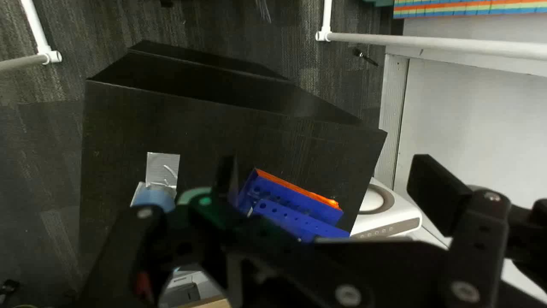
From where the picture was taken, the spot at x=379, y=250 is about 9.1 cm away.
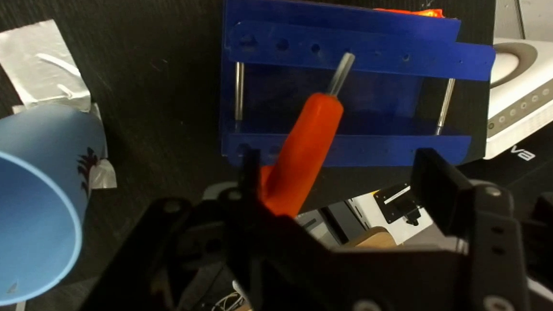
From where the picture was taken, the spot at x=457, y=68 is about 25.0 cm away.
